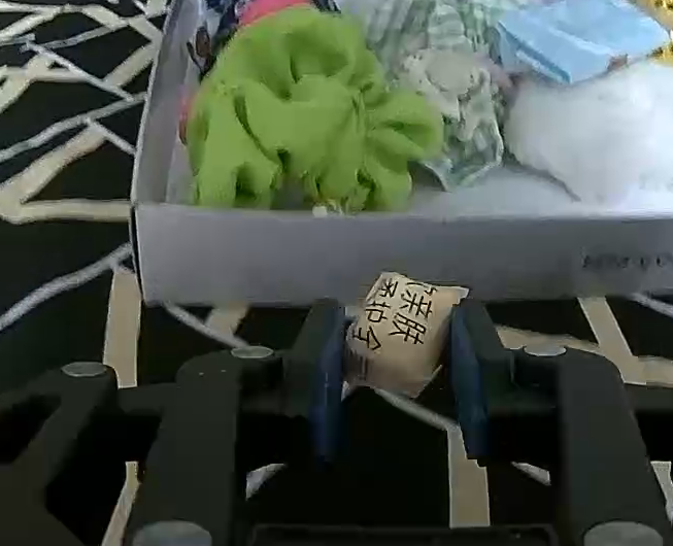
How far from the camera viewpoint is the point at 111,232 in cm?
24.2

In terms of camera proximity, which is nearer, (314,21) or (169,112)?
(314,21)

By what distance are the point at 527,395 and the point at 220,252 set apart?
12.5 centimetres

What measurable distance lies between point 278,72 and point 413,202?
2.75 inches

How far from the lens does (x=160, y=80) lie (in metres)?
0.260

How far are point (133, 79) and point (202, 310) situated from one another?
14.4 cm

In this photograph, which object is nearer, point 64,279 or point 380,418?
point 380,418

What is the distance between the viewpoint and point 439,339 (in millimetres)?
142

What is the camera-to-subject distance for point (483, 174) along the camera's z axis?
278mm

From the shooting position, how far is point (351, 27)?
0.764 ft

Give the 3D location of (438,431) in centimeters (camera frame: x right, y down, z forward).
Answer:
(2.6, 4.2, 19.7)

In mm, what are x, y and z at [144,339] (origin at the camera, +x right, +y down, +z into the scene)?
(-54, 20, 211)

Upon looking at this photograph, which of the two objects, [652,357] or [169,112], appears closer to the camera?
[652,357]

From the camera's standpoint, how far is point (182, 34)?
310 mm

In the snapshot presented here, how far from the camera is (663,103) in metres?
0.267

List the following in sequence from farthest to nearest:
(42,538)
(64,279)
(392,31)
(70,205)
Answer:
(392,31) → (70,205) → (64,279) → (42,538)

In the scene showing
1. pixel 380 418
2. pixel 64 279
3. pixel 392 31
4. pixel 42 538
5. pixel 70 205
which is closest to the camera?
pixel 42 538

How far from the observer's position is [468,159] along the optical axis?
27.0 cm

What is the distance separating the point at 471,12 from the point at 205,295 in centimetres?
15.0

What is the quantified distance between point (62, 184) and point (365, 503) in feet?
0.503

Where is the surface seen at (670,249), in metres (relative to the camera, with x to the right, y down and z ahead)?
(0.105, -0.005, 0.228)

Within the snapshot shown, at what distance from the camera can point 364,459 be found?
0.189m

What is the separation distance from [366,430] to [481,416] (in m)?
0.097
